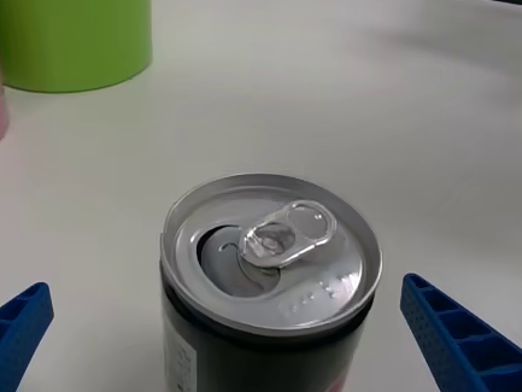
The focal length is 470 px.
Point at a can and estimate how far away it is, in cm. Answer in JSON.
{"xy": [268, 337], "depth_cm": 9.5}
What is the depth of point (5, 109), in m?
0.335
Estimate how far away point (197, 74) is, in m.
0.435
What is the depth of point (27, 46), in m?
0.364
